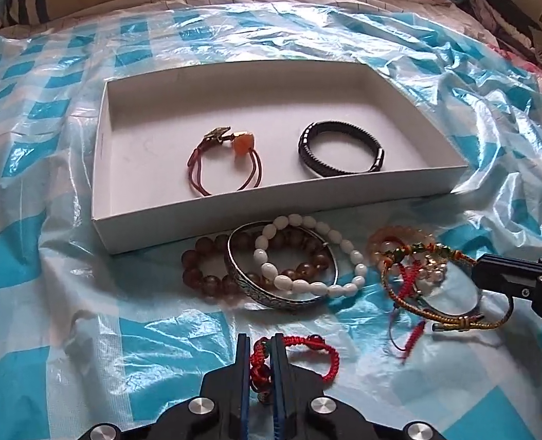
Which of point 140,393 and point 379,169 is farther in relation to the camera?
point 379,169

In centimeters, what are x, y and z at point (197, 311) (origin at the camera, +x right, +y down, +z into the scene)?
(-3.9, 4.8, 16.0)

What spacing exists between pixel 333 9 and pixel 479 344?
0.77 m

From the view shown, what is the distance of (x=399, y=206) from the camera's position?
0.24 meters

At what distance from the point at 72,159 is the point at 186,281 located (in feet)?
0.49

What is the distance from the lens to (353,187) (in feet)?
0.69

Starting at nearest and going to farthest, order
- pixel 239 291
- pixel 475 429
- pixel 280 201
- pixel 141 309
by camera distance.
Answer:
pixel 475 429
pixel 141 309
pixel 239 291
pixel 280 201

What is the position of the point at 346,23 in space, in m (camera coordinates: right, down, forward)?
(0.174, -0.453, 0.610)

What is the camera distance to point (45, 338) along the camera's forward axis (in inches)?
5.23

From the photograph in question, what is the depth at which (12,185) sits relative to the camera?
0.20 metres

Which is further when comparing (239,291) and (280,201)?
(280,201)

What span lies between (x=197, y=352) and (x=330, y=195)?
0.13 meters

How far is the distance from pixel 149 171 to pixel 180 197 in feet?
0.13

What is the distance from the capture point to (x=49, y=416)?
0.10 metres

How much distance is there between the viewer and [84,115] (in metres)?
0.27

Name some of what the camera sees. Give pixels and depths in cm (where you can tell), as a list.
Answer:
- red cord bracelet (309,352)
- orange stone (244,144): 24.7 cm
- white tray (360,197): 22.1 cm
- blue-and-white checked plastic sheet (0,264): 16.6 cm
- white bead bracelet (297,264)
- black braided bracelet (341,155)

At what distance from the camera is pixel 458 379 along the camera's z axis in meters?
0.13

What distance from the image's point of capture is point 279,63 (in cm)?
31.0
